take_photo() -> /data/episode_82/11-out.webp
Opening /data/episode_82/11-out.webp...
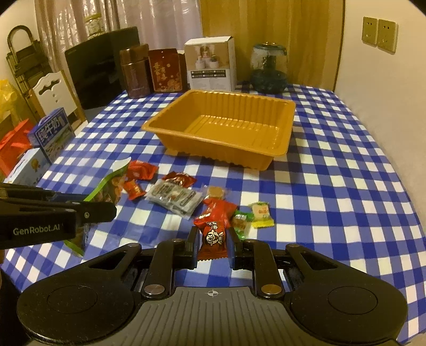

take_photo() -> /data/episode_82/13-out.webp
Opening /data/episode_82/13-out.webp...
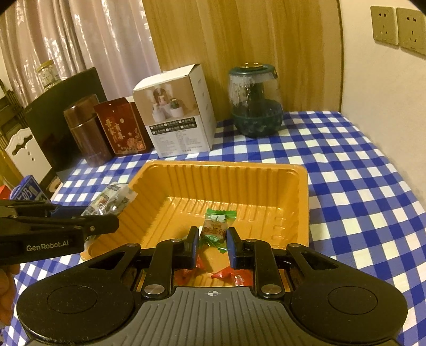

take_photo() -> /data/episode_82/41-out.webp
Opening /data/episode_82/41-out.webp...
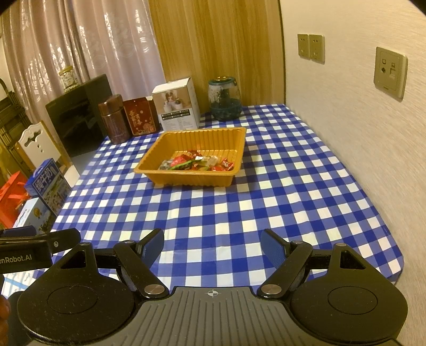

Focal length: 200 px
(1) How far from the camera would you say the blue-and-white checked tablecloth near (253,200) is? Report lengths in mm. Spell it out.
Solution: four hundred forty-four millimetres
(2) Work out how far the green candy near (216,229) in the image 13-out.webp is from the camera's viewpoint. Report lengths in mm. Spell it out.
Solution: one hundred forty-five millimetres
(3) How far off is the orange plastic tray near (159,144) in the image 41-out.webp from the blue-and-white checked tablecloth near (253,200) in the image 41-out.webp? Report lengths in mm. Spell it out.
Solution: three hundred forty-two millimetres
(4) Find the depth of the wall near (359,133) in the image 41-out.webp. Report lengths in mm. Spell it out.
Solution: three hundred seventy-eight millimetres
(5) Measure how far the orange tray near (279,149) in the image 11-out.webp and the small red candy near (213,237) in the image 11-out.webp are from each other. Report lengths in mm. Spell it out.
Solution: two hundred five millimetres
